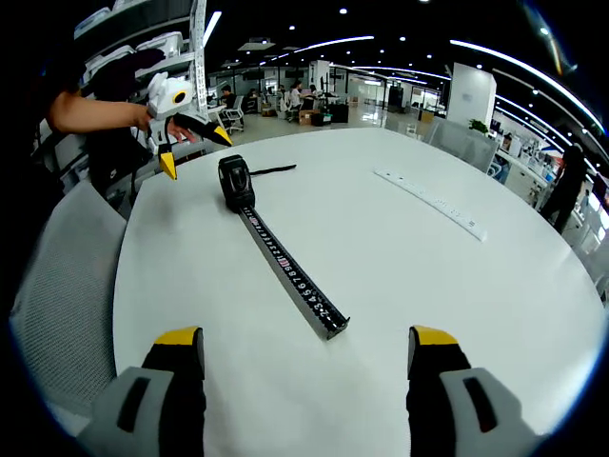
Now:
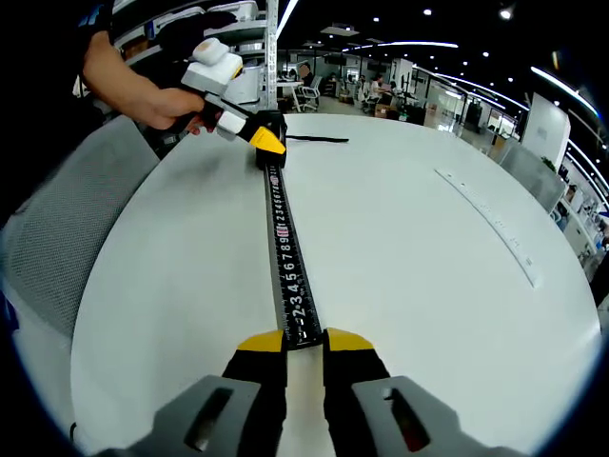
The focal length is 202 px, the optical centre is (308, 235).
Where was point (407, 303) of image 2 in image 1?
[385, 281]
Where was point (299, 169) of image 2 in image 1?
[265, 204]
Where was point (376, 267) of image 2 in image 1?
[354, 265]
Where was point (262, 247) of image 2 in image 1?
[269, 276]
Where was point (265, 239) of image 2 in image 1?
[270, 270]
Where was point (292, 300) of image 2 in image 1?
[316, 307]
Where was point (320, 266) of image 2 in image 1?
[317, 276]
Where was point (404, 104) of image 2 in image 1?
[326, 104]
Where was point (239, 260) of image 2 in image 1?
[256, 291]
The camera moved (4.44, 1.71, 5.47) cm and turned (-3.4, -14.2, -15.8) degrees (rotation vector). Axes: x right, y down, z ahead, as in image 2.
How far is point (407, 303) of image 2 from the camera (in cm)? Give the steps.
In image 1: (385, 281)
Lens distortion: too large to triangulate
Depth by eye ≈ 14.5 cm
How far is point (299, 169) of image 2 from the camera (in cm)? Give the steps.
In image 1: (265, 204)
Lens distortion: small
With the camera's turn undone = (265, 204) rotated by (3.4, 14.2, 15.8) degrees = (327, 189)
Parallax in x = 327 - 299 = 28 px
Pixels from centre = 327 - 308 = 19 px
Depth = (focal length × move right - pixels from centre × move ahead) / parallax = (202 × 4.44 - 19 × 5.47) / 28 = (896.88 - 103.93) / 28 = 792.95 / 28 = 28.3 cm
